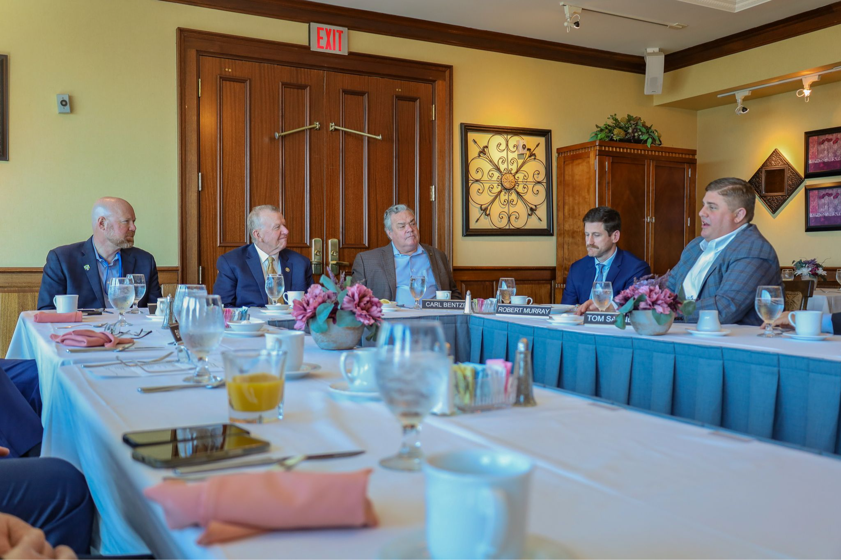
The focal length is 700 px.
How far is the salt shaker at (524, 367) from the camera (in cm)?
121.0
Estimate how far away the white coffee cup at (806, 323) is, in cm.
218.9
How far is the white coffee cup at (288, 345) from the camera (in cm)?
149.2
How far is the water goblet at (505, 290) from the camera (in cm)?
318.2
